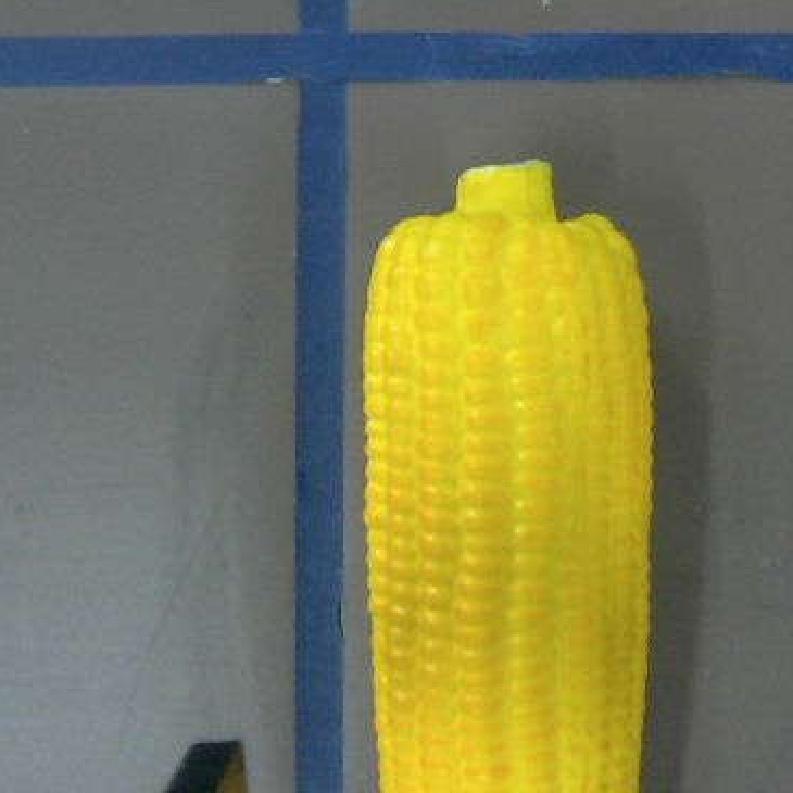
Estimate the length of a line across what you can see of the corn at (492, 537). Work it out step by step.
True span ≈ 4.9 cm
Edge pixels: (368, 537), (648, 537)
Span in pixels = 648 - 368 = 280 px
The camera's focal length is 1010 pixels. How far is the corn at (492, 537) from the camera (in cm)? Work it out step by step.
Distance = focal length * true span / span in pixels = 1010 * 4.9 / 280 = 17.7 cm
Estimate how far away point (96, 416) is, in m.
0.21
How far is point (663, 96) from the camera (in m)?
0.20
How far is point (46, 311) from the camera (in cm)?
20.6
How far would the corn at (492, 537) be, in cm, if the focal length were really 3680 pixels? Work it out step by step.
Distance = focal length * true span / span in pixels = 3680 * 4.9 / 280 = 64.4 cm
